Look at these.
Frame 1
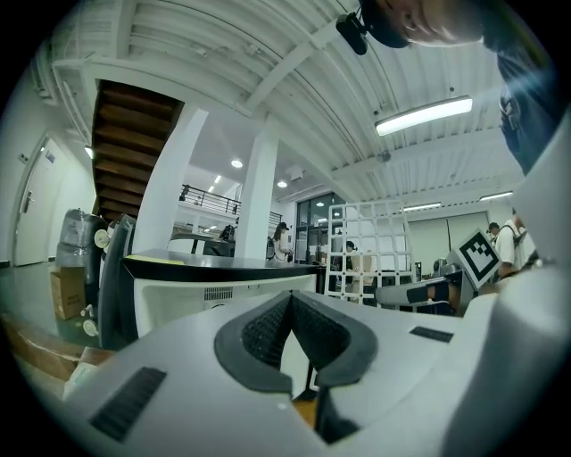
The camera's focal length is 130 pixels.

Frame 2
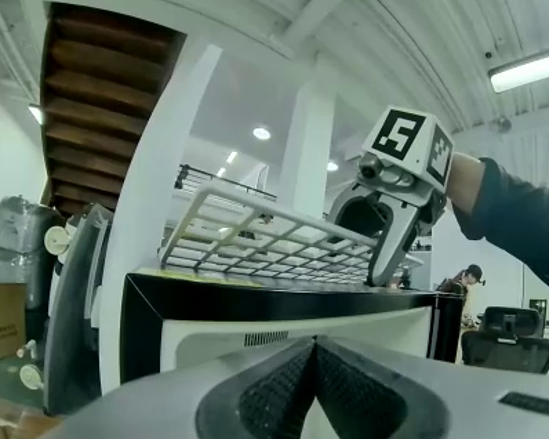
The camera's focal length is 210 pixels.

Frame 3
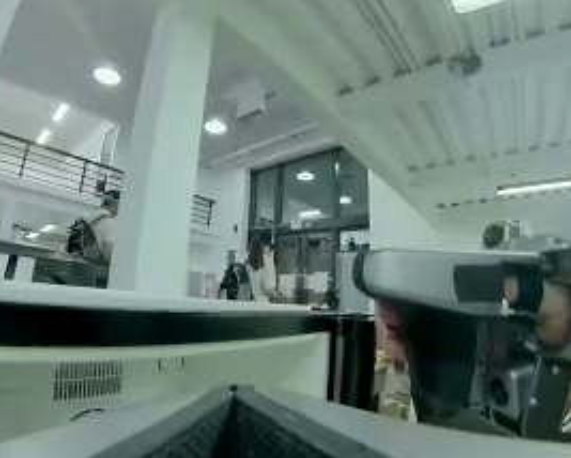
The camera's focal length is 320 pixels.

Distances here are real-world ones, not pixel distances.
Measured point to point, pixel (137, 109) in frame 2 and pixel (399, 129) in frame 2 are 228 cm apart.
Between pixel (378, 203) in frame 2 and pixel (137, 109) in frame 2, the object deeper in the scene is pixel (137, 109) in frame 2.
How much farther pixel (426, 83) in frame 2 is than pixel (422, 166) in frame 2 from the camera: 120 cm.
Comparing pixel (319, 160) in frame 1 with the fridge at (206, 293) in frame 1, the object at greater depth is pixel (319, 160) in frame 1.
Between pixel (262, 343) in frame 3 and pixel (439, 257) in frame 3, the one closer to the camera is pixel (439, 257) in frame 3.
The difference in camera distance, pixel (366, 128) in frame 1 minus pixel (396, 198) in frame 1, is -173 cm.
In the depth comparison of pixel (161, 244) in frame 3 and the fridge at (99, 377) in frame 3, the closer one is the fridge at (99, 377) in frame 3.
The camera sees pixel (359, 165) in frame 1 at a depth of 213 cm.
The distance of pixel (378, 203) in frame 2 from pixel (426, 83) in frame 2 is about 203 cm.
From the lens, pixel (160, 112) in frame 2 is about 111 cm away.
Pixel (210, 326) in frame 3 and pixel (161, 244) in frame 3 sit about 96 cm from each other.
